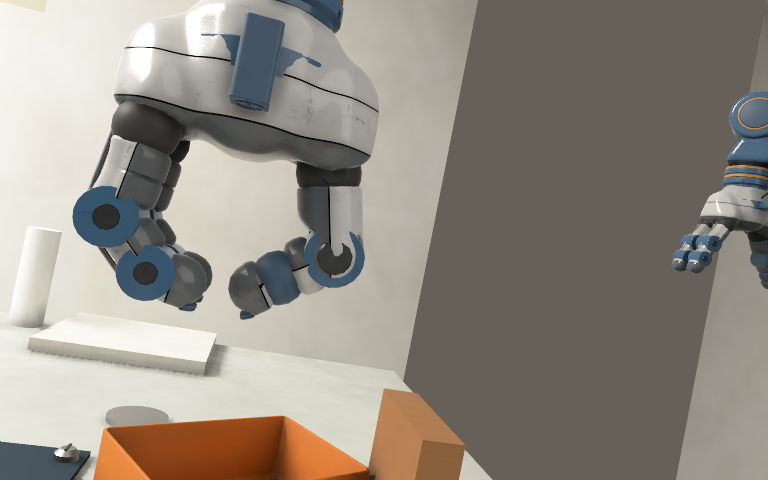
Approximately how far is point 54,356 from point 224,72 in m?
0.745

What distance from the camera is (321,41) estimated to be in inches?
9.18

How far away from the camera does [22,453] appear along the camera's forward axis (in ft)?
1.620

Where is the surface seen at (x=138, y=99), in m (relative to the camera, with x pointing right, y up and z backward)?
(-0.091, 0.052, -0.214)

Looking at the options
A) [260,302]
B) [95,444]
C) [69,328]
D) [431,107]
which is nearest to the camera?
[260,302]

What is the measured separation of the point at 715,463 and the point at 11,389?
3.380 metres

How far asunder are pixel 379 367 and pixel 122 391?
6.961 feet

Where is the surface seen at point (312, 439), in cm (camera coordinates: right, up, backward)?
(-6.4, -18.0, -52.1)

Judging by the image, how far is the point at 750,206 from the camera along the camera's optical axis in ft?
2.648

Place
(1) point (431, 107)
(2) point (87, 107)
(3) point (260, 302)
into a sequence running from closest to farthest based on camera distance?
(3) point (260, 302) → (2) point (87, 107) → (1) point (431, 107)

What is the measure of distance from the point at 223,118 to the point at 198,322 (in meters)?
2.527

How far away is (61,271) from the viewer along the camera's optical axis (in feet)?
8.095

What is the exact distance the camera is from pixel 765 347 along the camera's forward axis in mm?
2889

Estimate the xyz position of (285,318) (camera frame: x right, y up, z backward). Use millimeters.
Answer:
(-456, -363, -2672)

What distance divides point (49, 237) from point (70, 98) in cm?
181.5

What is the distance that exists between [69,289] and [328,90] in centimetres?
261.8

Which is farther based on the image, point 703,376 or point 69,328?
point 703,376

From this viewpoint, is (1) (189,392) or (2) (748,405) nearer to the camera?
(1) (189,392)

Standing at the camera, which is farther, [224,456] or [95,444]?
[95,444]

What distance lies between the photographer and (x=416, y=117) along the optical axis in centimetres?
277.7

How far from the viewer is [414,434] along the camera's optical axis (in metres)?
0.392

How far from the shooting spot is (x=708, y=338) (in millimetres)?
3249

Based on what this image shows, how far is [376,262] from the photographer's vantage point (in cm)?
275.5
